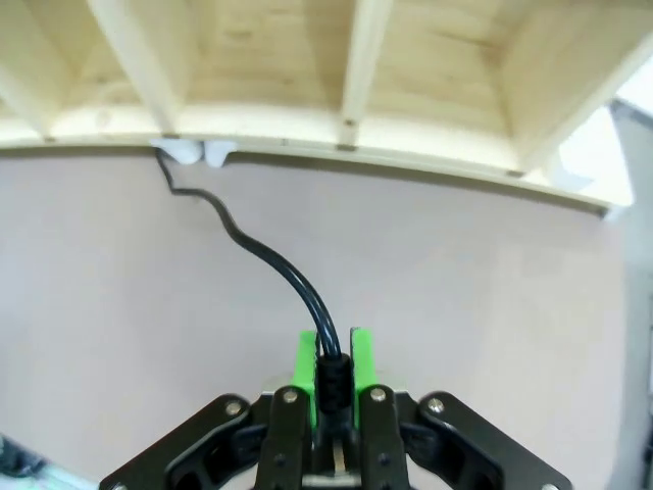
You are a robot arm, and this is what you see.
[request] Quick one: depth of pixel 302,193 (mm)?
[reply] 416 mm
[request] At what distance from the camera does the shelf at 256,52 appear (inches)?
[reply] 15.0 in
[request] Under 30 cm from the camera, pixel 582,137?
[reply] No
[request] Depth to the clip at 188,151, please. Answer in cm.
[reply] 40.3 cm
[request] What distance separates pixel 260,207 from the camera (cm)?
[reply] 40.9 cm
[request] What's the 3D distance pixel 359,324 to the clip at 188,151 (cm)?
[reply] 27.7 cm
